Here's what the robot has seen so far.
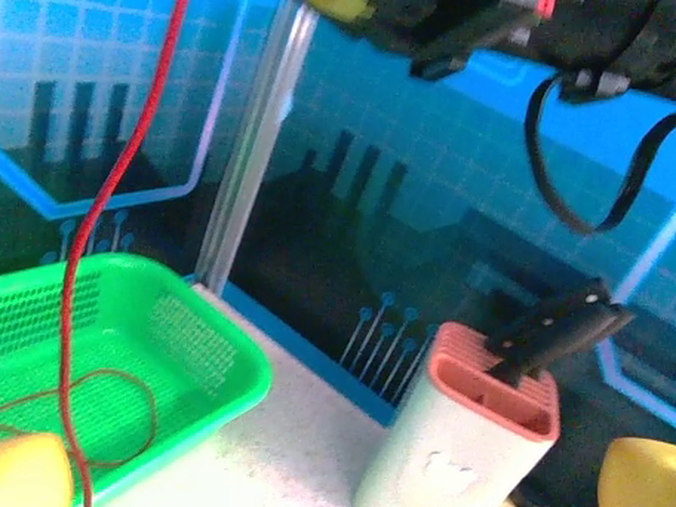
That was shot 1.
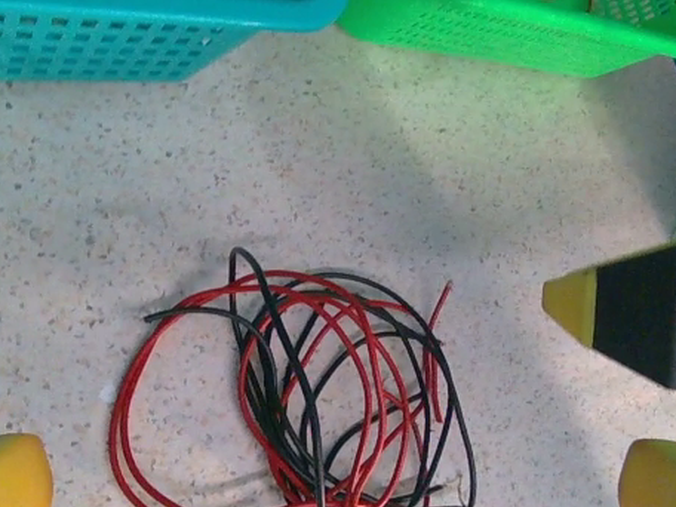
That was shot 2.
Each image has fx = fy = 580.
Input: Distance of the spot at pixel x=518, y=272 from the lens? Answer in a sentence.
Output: From where the picture was taken, the spot at pixel x=518, y=272 is about 16 inches away.
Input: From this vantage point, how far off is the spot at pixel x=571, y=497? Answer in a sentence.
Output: The range from the camera to the spot at pixel x=571, y=497 is 15 inches.
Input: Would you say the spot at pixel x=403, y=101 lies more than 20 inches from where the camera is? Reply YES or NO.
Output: NO
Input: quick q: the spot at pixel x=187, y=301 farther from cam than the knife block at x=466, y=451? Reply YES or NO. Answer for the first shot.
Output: YES
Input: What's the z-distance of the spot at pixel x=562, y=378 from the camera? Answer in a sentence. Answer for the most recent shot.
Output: The spot at pixel x=562, y=378 is at a depth of 16 inches.
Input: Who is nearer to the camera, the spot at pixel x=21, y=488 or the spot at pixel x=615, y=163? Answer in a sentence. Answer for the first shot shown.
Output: Of the spot at pixel x=21, y=488 and the spot at pixel x=615, y=163, the lower depth value goes to the spot at pixel x=21, y=488.
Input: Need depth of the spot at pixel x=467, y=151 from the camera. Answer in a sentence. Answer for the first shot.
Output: Relative to the camera, the spot at pixel x=467, y=151 sits at a depth of 27 inches.
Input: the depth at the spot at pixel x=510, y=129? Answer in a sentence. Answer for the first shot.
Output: The distance between the lens and the spot at pixel x=510, y=129 is 25 inches.
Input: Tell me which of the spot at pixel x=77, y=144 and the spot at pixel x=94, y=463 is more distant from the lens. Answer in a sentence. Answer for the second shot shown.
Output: Of the spot at pixel x=77, y=144 and the spot at pixel x=94, y=463, the one farther from the camera is the spot at pixel x=77, y=144.
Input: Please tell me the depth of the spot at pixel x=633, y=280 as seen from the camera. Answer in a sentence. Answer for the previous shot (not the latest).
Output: The spot at pixel x=633, y=280 is at a depth of 24 inches.
